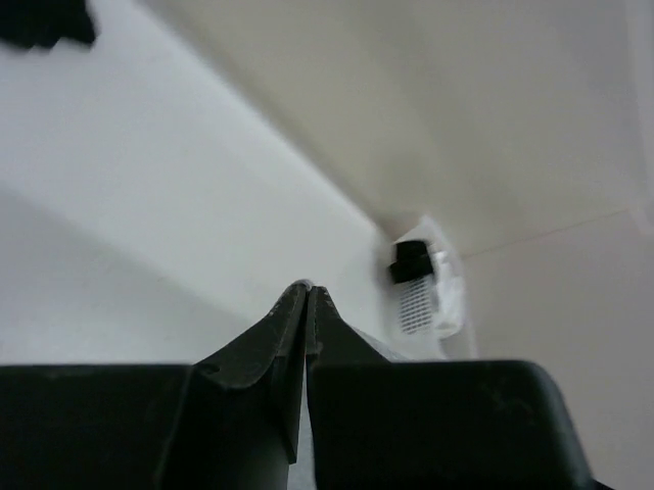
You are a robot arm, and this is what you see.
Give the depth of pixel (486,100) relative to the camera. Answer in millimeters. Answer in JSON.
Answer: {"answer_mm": 664}
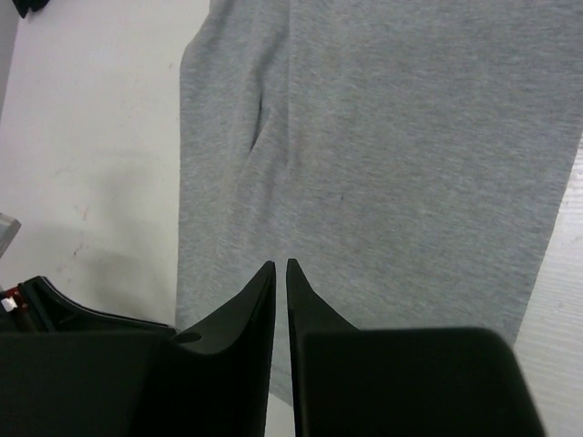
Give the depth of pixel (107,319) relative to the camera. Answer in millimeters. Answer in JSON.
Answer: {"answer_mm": 283}
